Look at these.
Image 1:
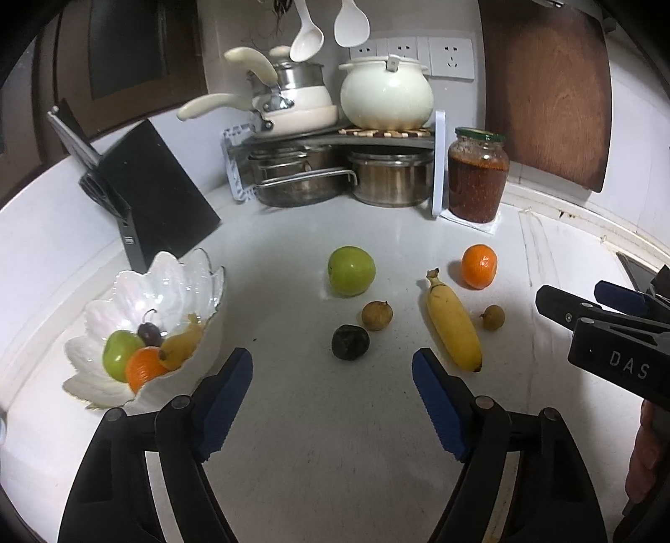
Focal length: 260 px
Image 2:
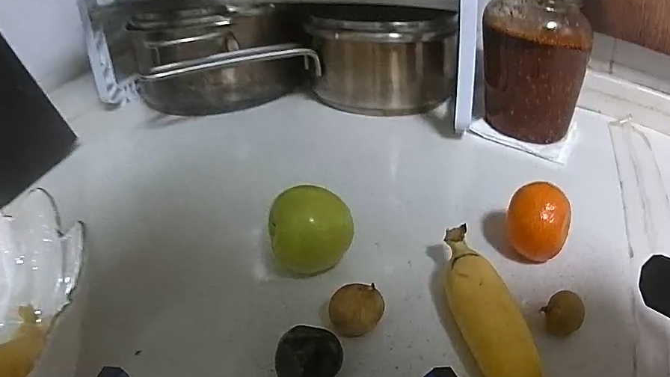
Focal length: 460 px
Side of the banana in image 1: right.
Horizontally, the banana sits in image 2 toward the right.
